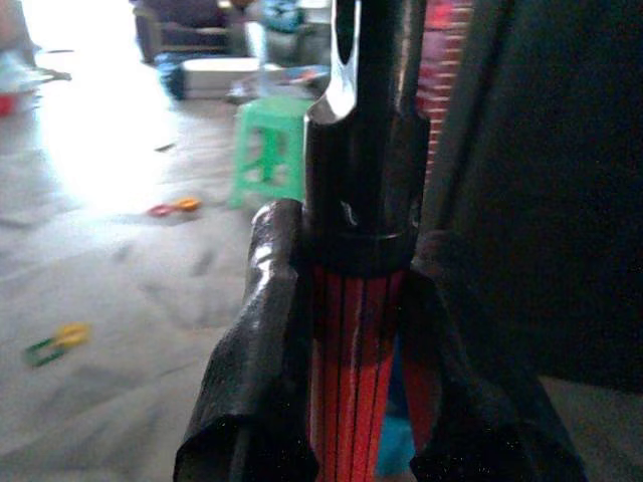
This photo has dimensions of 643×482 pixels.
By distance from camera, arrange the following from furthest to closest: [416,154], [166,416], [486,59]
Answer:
[166,416] → [486,59] → [416,154]

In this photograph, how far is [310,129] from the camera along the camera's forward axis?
69 millimetres

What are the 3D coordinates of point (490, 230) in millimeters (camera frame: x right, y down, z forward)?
(354, -21, 875)

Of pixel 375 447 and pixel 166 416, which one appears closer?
pixel 375 447

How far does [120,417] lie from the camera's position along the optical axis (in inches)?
34.14

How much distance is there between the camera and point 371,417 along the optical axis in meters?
0.105

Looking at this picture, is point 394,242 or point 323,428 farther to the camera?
point 323,428

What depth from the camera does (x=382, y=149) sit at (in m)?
0.065

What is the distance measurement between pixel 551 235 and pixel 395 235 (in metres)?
0.919

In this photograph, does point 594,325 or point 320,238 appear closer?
point 320,238

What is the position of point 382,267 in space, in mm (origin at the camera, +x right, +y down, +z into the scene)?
(11, 5, 76)

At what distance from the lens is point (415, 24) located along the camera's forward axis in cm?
6.2

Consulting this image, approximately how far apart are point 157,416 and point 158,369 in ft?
0.399

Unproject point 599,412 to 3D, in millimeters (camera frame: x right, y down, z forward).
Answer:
(664, 417, 991)

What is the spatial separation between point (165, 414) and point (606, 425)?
1009mm

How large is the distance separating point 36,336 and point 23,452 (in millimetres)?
291

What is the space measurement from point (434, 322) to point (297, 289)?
2.5 cm

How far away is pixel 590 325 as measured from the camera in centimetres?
95.6

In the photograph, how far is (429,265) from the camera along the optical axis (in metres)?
0.083

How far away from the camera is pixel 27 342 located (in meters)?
0.985

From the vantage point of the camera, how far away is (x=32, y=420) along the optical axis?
846 mm

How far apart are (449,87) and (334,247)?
0.700 meters

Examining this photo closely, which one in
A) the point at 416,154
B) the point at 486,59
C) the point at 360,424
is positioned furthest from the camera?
the point at 486,59
